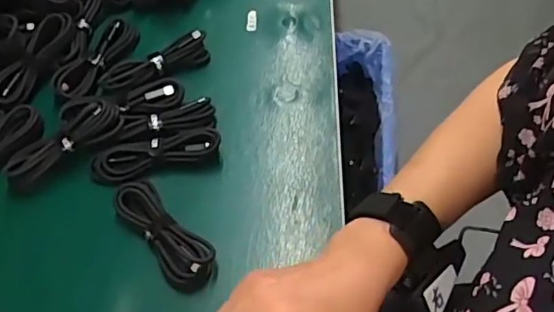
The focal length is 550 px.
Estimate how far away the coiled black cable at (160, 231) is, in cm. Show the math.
Edges: (118, 189), (207, 281)
True size: about 10.5 cm
Apparent size = sqrt((207 - 118)^2 + (281 - 189)^2) = 128 px
Distance = focal length * true size / apparent size = 550 * 10.5 / 128 = 45.1 cm
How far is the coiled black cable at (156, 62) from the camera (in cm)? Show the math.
Edges: (98, 84), (205, 37)
True size: about 11.5 cm
Apparent size = sqrt((205 - 98)^2 + (84 - 37)^2) = 117 px
Distance = focal length * true size / apparent size = 550 * 11.5 / 117 = 54.1 cm
